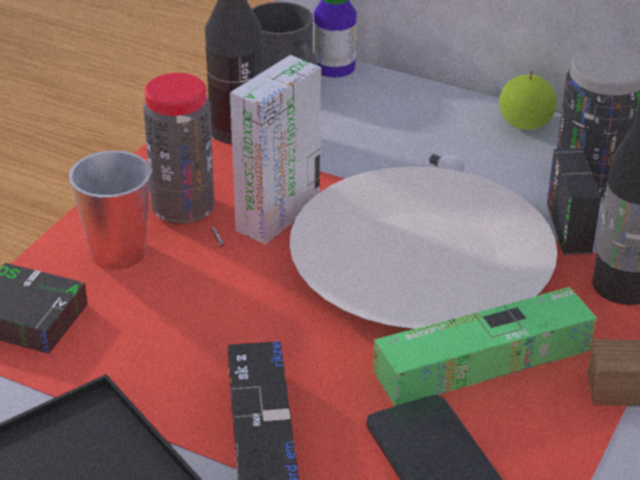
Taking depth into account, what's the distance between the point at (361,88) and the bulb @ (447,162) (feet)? about 0.7 feet
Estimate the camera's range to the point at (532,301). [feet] about 4.0 feet
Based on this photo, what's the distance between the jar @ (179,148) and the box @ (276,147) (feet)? about 0.3 feet
